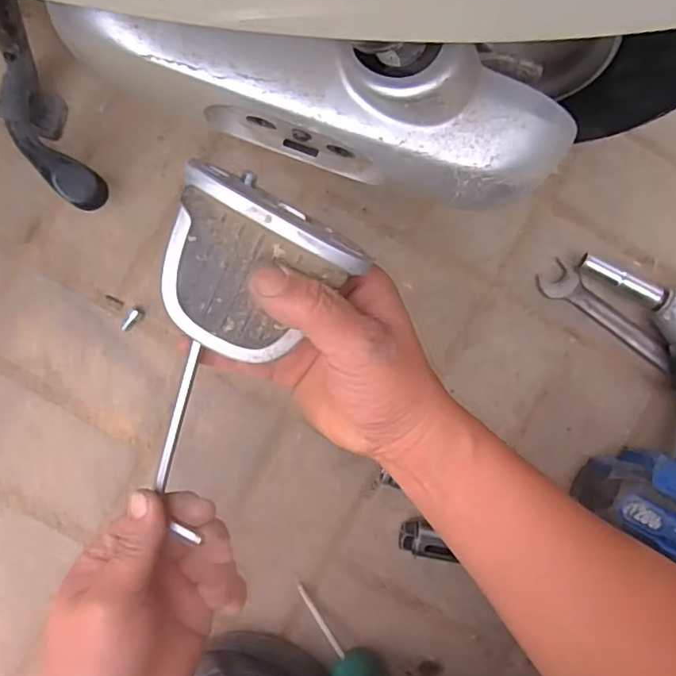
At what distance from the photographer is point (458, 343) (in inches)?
20.41

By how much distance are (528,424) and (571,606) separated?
0.296 m

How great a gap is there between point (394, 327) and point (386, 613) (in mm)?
379

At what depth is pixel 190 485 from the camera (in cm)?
51.4

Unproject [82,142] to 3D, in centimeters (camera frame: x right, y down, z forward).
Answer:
(-24.4, -18.7, 52.2)

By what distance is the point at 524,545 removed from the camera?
0.246 m

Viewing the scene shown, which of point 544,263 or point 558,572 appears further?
point 544,263

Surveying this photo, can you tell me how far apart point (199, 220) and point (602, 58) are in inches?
9.38

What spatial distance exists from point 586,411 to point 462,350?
0.436 feet

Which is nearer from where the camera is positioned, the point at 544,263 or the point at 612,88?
the point at 612,88

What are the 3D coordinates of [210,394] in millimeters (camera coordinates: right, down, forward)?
(-121, 54, 516)

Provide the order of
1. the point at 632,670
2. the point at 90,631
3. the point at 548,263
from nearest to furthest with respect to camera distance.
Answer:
1. the point at 632,670
2. the point at 90,631
3. the point at 548,263

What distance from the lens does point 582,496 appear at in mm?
479

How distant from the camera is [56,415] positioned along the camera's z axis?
20.41 inches

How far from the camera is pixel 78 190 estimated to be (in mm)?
475

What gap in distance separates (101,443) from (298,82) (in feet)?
1.334

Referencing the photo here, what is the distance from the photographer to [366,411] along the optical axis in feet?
0.791

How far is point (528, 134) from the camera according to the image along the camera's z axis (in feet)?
0.814

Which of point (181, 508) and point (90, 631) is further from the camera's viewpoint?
point (181, 508)

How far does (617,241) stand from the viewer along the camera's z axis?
0.516 meters

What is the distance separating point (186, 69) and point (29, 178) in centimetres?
35.4

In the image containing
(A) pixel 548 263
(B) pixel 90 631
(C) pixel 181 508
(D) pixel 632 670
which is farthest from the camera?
(A) pixel 548 263

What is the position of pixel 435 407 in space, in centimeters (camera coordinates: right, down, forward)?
(4.6, 3.3, 25.1)
